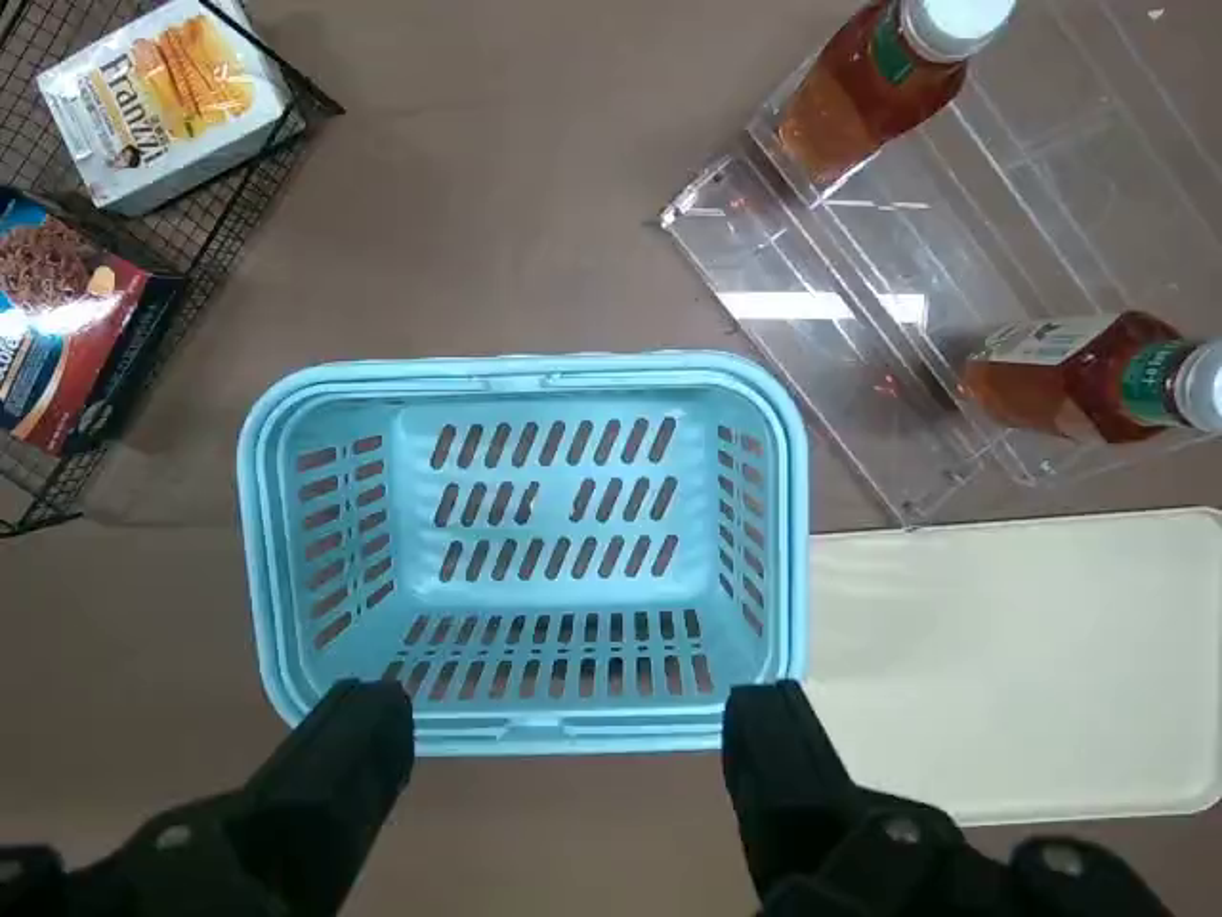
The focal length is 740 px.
The breadth of the basket at (548, 543) is about 12.4 in.
